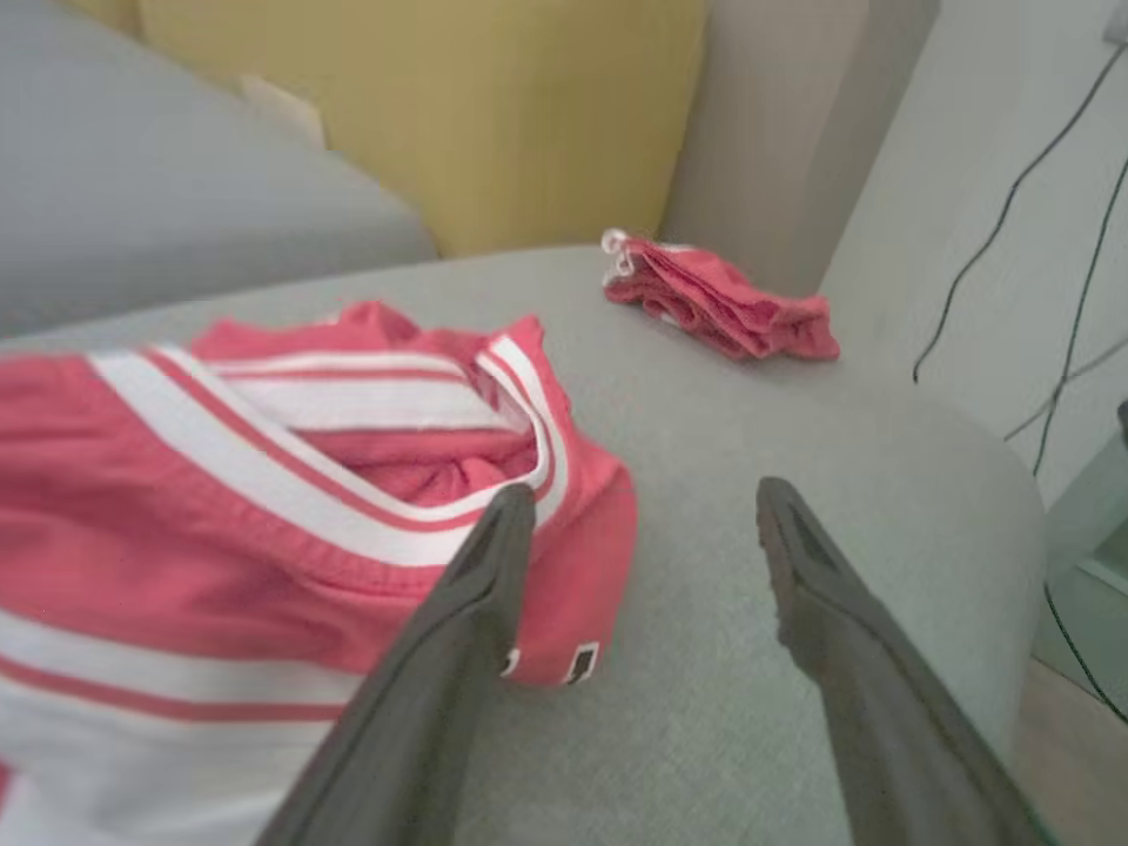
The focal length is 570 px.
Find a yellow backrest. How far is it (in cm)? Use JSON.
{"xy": [504, 103], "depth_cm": 58.8}
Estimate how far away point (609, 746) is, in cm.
18.6
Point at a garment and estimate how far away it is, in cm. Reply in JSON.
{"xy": [686, 286], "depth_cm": 40.9}
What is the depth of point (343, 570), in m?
0.121
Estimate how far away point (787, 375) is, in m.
0.439
